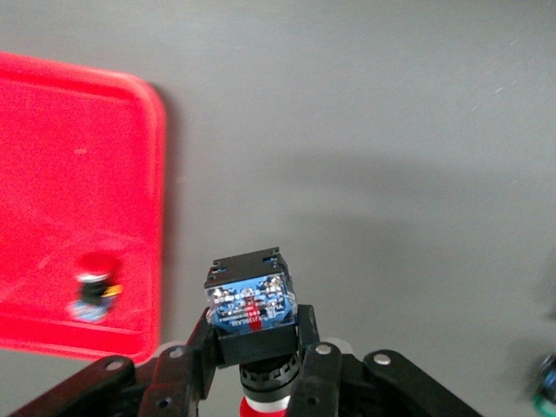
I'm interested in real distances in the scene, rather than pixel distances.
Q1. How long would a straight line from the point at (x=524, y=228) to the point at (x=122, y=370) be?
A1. Approximately 16 inches

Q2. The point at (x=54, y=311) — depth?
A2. Approximately 16 inches

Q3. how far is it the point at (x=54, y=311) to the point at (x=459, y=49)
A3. Approximately 21 inches

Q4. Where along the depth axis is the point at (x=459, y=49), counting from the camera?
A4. Approximately 12 inches

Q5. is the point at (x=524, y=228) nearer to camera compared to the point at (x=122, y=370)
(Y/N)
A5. N

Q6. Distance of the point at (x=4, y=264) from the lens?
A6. Approximately 15 inches

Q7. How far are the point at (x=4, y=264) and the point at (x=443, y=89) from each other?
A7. Approximately 20 inches

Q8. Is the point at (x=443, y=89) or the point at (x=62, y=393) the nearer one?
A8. The point at (x=62, y=393)

